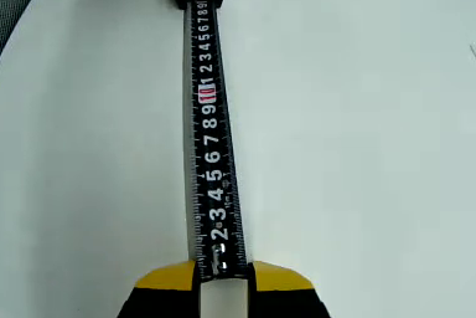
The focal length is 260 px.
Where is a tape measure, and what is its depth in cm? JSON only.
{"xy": [220, 252], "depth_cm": 11.8}
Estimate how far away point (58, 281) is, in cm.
11.3
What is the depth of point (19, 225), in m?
0.123
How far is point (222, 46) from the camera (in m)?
0.183
